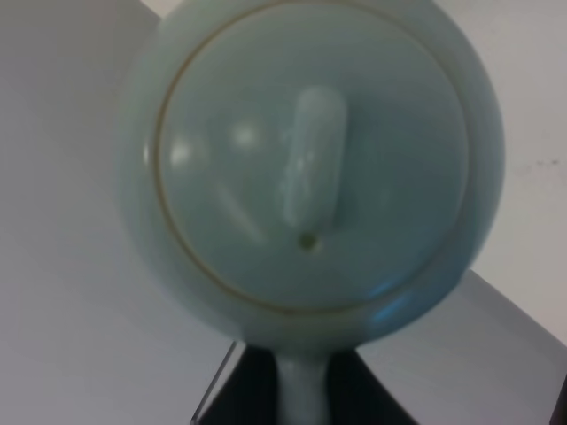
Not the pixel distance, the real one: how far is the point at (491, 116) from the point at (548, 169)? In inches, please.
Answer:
2 inches
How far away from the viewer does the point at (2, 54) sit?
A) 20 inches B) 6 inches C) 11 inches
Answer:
C
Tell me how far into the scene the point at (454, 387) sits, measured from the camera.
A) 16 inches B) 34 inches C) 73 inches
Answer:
A
